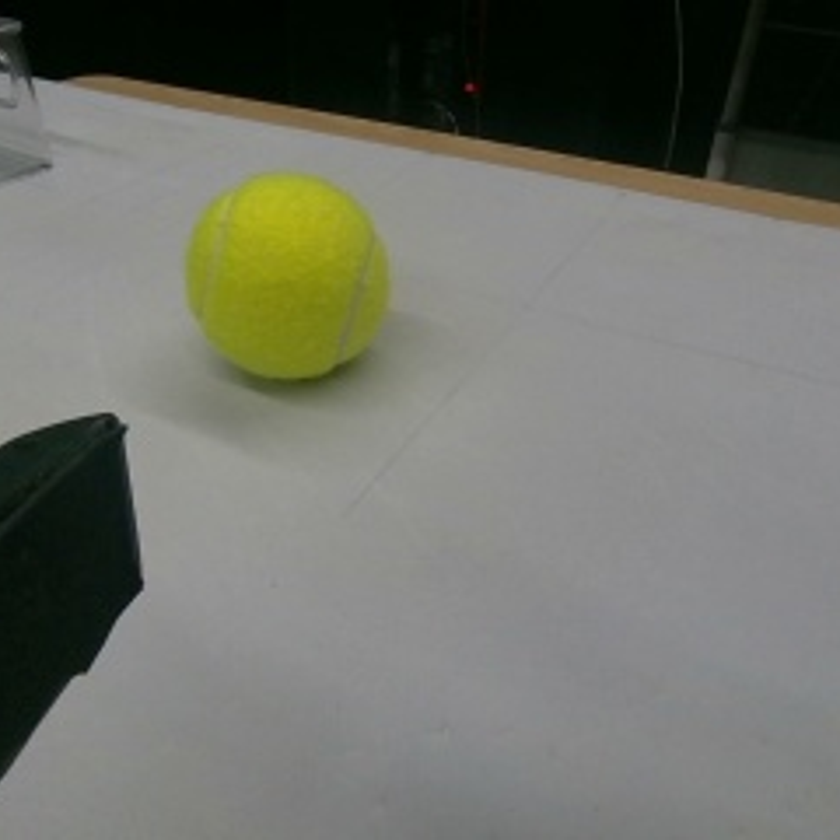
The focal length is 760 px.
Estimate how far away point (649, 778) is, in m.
0.154
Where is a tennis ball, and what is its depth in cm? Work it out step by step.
Position in the image: (288, 253)
Endpoints: (236, 185), (336, 366)
Size in pixels = √((336 − 236)² + (366 − 185)²) = 207 px
Physical size ≈ 6.2 cm
Depth = focal length × physical size ÷ size in pixels = 760 × 6.2 ÷ 207 = 22.8 cm
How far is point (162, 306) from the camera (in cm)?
30.1
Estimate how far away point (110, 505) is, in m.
0.080
